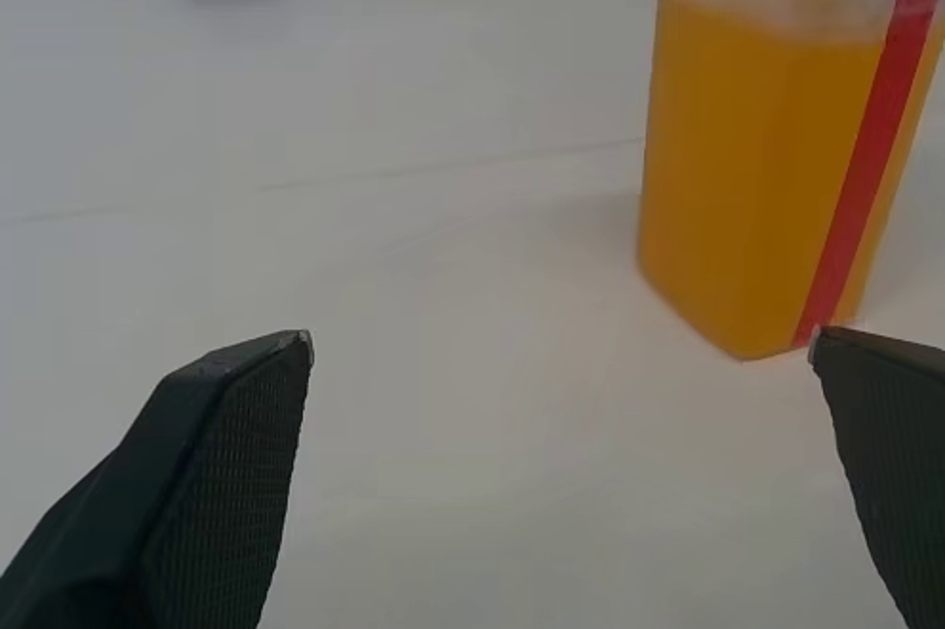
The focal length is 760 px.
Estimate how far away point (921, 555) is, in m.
0.08
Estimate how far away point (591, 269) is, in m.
0.23
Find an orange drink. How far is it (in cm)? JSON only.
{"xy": [747, 172], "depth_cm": 17.0}
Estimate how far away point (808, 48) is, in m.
0.15
